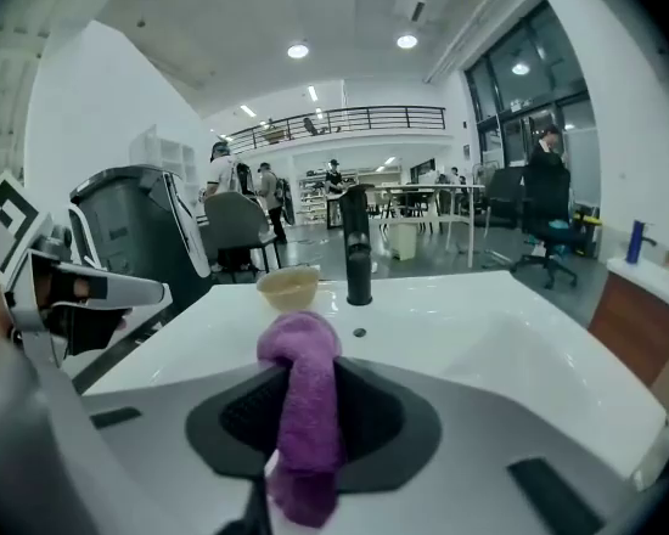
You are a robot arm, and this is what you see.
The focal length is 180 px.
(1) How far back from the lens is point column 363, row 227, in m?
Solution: Around 0.25 meters.
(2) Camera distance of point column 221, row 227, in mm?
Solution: Around 1110 millimeters.
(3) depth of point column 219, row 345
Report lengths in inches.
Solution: Around 9 inches.
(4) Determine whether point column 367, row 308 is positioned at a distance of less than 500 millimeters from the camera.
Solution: Yes.
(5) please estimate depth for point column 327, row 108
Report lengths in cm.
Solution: Around 457 centimeters.
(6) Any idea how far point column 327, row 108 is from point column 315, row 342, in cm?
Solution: Around 664 centimeters.
